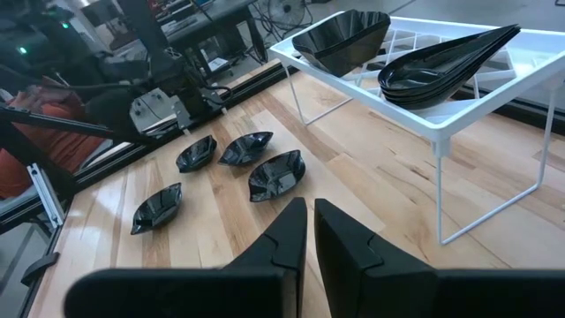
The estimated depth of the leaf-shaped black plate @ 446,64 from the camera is 22.3 centimeters.
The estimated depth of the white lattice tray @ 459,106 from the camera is 20.3 centimeters.
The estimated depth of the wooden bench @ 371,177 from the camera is 37.2 centimeters.
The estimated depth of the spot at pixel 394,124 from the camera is 43.7 centimeters.
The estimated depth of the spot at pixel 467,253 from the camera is 26.5 centimeters.
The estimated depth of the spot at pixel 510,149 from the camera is 33.3 centimeters.
